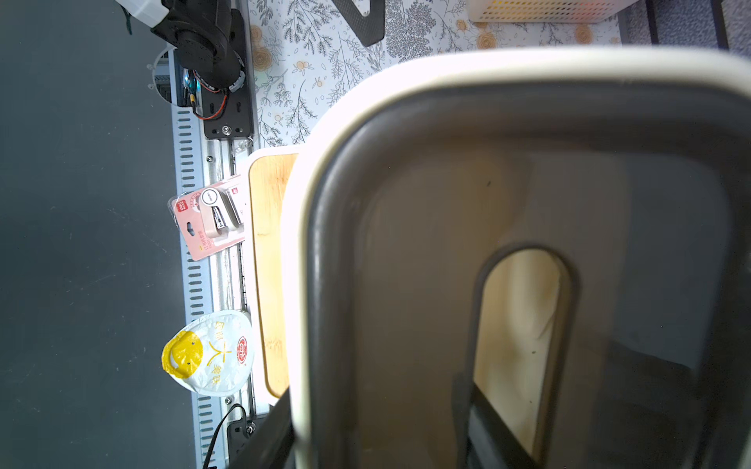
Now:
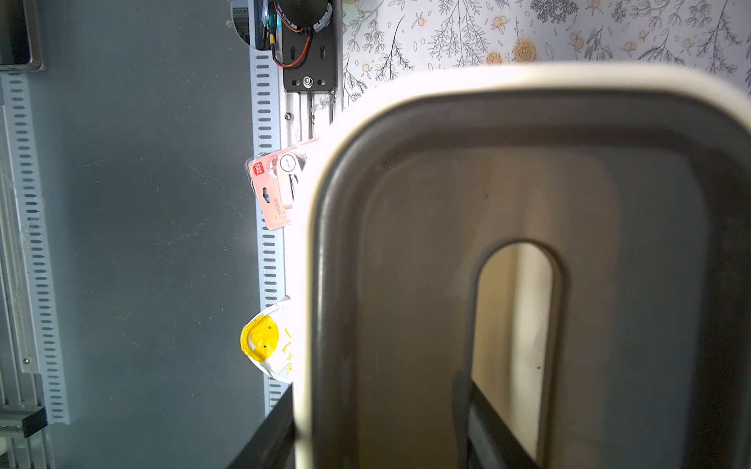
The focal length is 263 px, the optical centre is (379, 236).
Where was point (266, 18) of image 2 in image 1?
[187, 82]
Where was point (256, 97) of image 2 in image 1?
[178, 145]
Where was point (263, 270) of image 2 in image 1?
[189, 301]
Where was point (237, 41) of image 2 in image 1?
[159, 100]
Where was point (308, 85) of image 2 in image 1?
[226, 132]
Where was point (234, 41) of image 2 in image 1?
[156, 100]
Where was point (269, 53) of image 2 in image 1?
[190, 109]
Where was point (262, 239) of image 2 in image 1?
[187, 271]
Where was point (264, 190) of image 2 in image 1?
[188, 225]
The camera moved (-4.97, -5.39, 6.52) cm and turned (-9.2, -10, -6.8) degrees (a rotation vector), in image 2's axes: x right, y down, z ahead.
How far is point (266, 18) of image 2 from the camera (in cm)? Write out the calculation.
In image 1: (187, 82)
Lens distortion: small, but non-square pixels can throw off triangulation
Depth by eye ≈ 35.2 cm
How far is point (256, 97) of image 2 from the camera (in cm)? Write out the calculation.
In image 1: (178, 145)
Lens distortion: small, but non-square pixels can throw off triangulation
Depth by eye ≈ 36.8 cm
